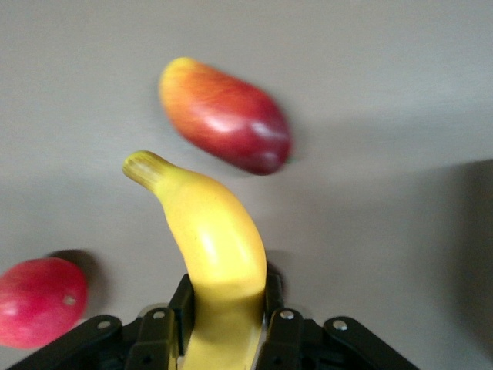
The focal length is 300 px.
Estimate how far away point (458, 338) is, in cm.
29.5
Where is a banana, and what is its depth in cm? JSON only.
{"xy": [208, 231], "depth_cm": 13.7}
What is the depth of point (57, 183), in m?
0.29
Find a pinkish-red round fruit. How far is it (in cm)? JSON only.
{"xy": [38, 301], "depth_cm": 24.2}
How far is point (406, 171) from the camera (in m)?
0.27
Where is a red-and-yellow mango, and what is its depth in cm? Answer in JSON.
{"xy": [223, 116], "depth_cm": 21.6}
